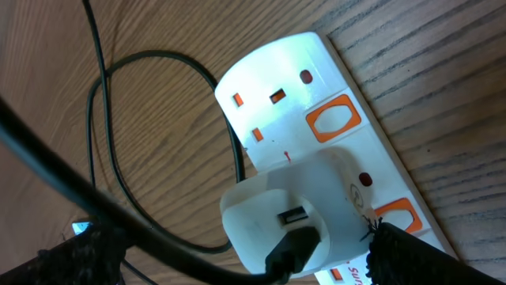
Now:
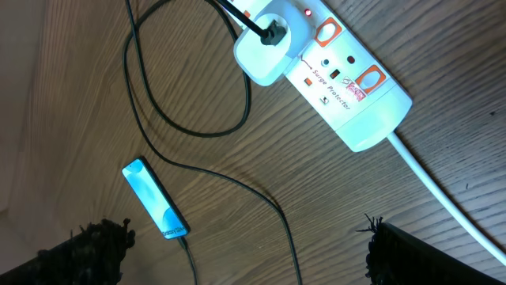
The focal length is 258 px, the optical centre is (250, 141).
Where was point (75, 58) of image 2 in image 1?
[37, 79]
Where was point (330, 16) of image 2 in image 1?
[407, 196]
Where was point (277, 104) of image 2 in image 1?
hidden
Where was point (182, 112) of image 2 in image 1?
[149, 196]
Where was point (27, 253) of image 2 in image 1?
out of view
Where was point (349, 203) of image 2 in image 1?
out of view
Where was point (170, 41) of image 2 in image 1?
[147, 107]
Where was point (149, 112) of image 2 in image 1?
[110, 176]
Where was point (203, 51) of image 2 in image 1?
[188, 137]
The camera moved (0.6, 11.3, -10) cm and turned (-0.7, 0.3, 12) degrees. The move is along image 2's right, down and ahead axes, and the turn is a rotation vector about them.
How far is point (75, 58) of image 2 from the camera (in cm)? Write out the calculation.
Match in image 1: (37, 79)
Lens distortion: small
Corrected for the turn = (37, 79) rotated by (0.7, -0.3, -12) degrees = (26, 122)
Shift in y = 122 - 58 = 64 px
Pixels from centre = 122 - 141 = -19 px
Depth = (focal length * move down - pixels from centre * move ahead) / shift = (258 * 11.3 - (-19) * (-10)) / 64 = (2915.4 - 190) / 64 = 2725.4 / 64 = 42.6 cm
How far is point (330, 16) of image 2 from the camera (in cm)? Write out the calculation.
Match in image 1: (407, 196)
Lens distortion: small
Corrected for the turn = (407, 196) rotated by (0.7, -0.3, -12) degrees = (413, 159)
Shift in y = 159 - 16 = 143 px
Pixels from centre = 159 - 141 = 18 px
Depth = (focal length * move down - pixels from centre * move ahead) / shift = (258 * 11.3 - 18 * (-10)) / 143 = (2915.4 - (-180)) / 143 = 3095.4 / 143 = 21.6 cm
